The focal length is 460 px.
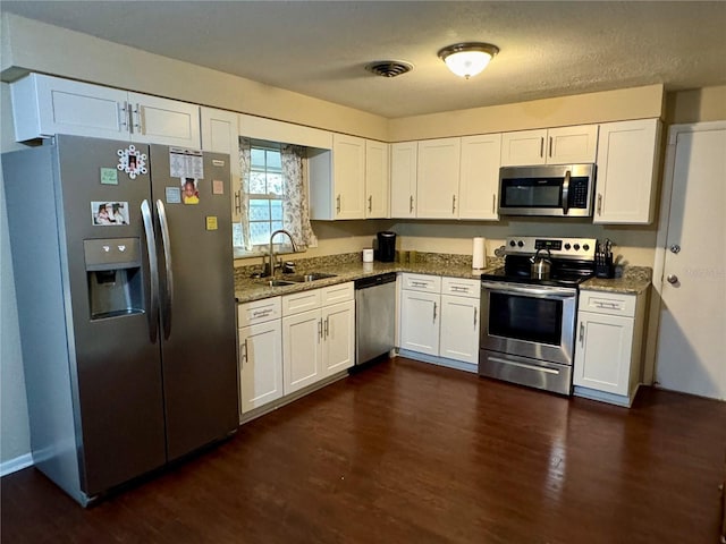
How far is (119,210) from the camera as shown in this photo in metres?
2.27

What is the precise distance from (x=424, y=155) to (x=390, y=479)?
307 cm

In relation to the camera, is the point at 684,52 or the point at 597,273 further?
the point at 597,273

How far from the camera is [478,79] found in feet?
10.6

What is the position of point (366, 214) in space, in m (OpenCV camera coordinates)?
(0.04, -0.57, 4.53)

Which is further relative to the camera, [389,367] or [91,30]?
[389,367]

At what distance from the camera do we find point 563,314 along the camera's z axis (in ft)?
11.9

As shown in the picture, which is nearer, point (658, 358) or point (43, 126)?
point (43, 126)

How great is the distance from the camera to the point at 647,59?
278 centimetres

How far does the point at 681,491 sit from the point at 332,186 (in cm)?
324

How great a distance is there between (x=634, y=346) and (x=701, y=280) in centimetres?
81

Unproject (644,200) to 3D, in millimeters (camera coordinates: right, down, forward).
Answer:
(2131, -545, 3471)

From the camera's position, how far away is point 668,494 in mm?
2424

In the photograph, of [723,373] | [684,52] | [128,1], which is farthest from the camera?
[723,373]

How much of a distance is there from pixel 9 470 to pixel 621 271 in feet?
14.8

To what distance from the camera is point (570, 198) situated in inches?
147

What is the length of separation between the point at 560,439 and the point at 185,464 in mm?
2353

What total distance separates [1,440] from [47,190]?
58.6 inches

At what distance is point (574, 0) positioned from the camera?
6.54ft

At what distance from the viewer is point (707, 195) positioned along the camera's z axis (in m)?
3.55

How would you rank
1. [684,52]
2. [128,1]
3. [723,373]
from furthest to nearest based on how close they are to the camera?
[723,373]
[684,52]
[128,1]

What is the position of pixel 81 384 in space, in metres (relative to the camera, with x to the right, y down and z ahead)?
(-1.36, 0.54, 2.21)

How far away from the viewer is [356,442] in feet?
9.66
